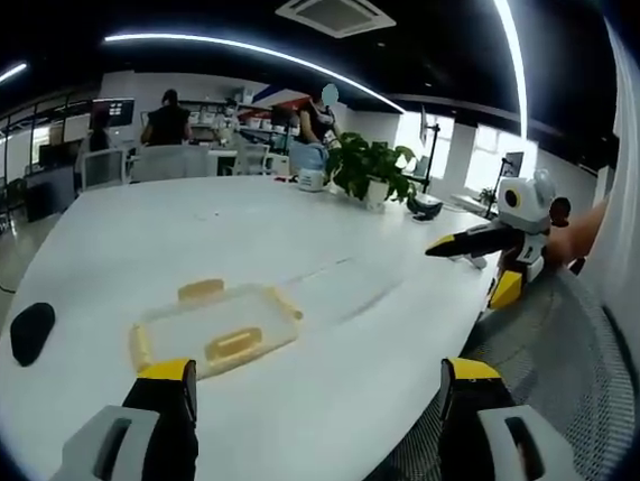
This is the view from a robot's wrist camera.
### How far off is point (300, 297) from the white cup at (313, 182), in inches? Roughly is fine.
30in

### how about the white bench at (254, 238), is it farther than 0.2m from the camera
Yes.

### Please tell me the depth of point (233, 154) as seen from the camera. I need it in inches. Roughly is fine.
Estimated at 113in.

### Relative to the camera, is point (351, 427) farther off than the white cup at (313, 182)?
No.

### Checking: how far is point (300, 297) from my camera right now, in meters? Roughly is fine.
The camera is 0.32m from point (300, 297).

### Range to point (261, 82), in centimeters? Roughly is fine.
Close to 497cm.

